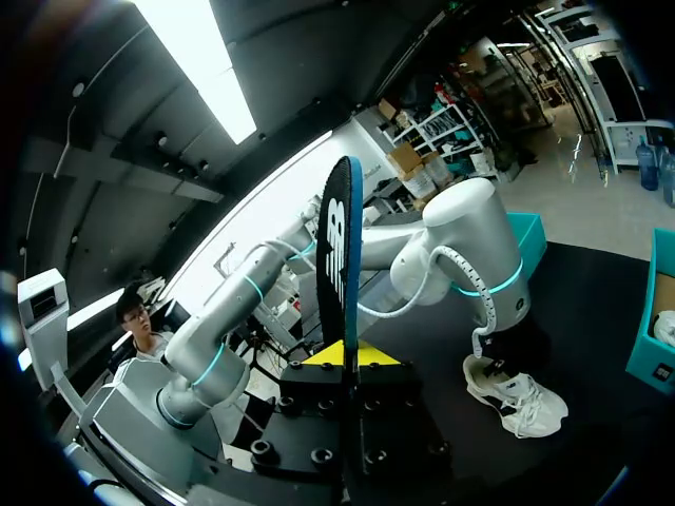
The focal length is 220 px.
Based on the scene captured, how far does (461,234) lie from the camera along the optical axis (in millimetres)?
212

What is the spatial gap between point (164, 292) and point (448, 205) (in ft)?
20.46

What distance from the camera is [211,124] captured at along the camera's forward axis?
2.30 metres

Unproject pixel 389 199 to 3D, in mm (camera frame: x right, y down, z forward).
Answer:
(640, -1020, 3641)

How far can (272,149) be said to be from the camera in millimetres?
4196

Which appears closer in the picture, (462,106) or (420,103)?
(462,106)

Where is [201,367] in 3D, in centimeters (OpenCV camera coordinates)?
(-27.9, 20.0, 30.7)

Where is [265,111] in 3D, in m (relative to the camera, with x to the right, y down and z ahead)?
(-1.559, -2.671, 3.112)

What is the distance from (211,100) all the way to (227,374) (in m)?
1.73

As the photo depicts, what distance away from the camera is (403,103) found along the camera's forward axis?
300.8 cm

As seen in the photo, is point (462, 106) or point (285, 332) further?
point (462, 106)

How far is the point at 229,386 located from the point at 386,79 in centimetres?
511.1

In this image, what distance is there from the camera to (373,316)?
101.1cm

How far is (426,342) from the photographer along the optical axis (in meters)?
0.67

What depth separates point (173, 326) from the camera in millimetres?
1912

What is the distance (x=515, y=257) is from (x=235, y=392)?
516 mm

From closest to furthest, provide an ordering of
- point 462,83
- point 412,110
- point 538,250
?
1. point 538,250
2. point 462,83
3. point 412,110

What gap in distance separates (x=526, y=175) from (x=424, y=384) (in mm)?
3293

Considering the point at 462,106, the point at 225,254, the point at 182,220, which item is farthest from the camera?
the point at 182,220

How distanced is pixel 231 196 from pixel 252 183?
0.56 meters

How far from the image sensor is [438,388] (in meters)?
0.50

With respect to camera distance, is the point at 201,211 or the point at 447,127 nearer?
the point at 447,127

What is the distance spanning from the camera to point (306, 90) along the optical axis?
329.5 centimetres
